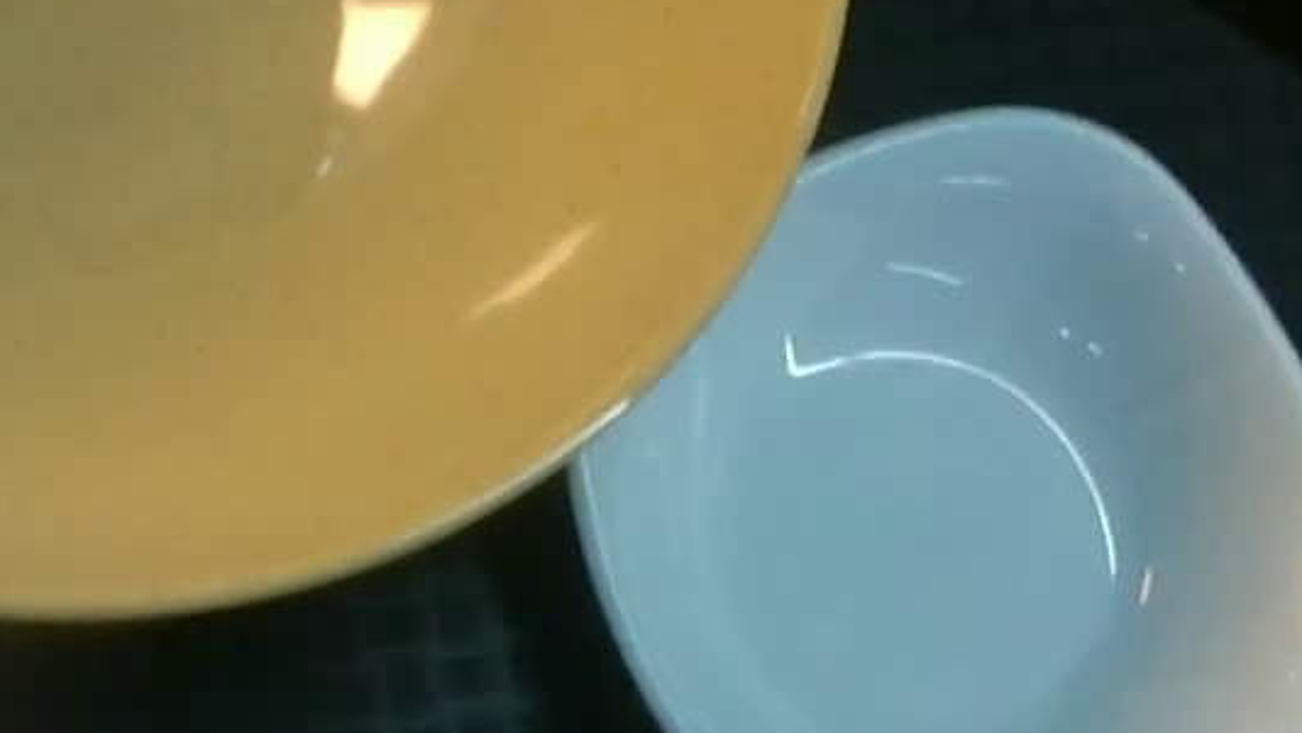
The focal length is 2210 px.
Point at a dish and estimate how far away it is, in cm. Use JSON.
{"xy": [990, 558], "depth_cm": 39.2}
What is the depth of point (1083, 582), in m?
0.394
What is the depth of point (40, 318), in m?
0.359
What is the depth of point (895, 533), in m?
0.391
